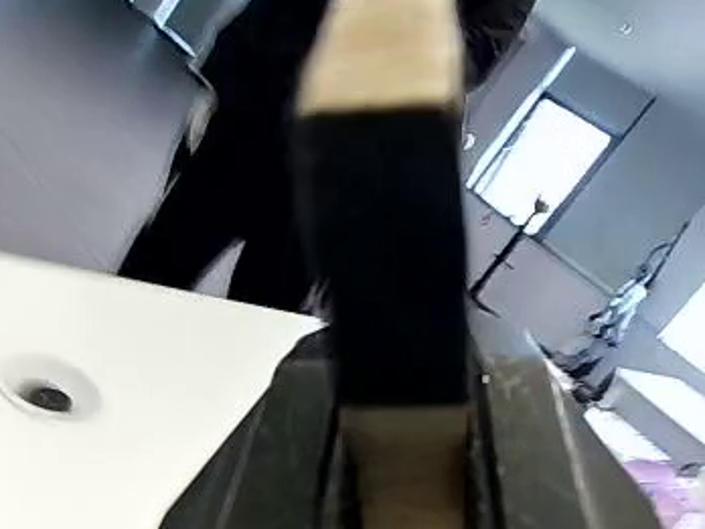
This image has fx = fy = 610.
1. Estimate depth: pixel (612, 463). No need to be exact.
6 cm.
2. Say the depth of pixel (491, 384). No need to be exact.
7 cm.
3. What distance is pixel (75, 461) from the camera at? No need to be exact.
35 cm.
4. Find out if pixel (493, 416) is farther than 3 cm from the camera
Yes.
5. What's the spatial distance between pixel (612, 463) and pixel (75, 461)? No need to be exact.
35 cm.
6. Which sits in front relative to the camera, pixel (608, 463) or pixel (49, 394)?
Pixel (608, 463).
